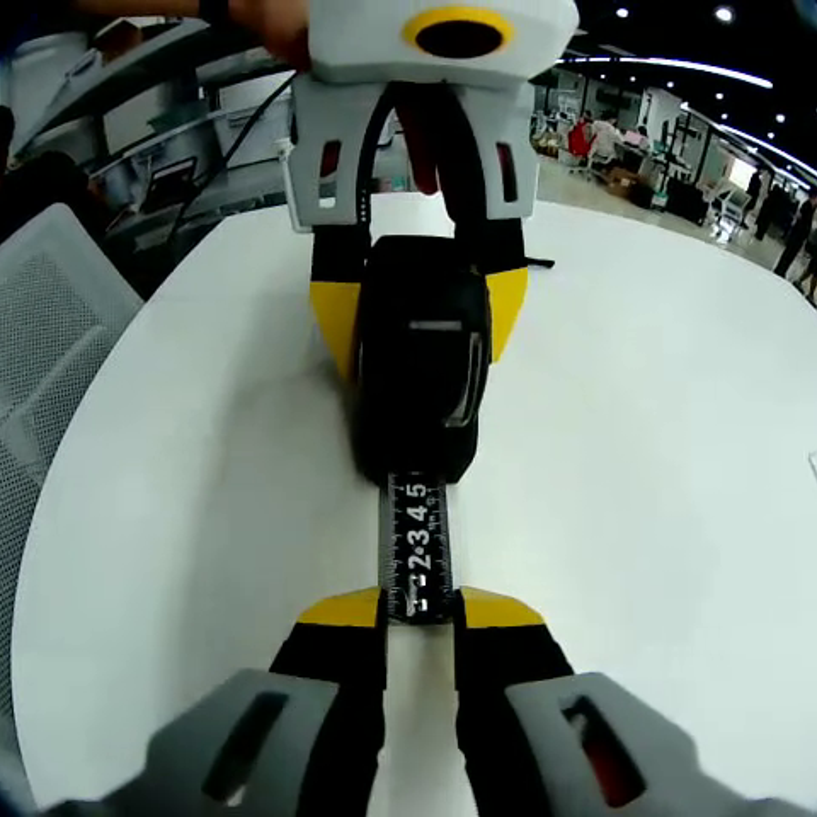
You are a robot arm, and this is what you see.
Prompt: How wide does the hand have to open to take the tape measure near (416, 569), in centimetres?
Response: 2.4 centimetres

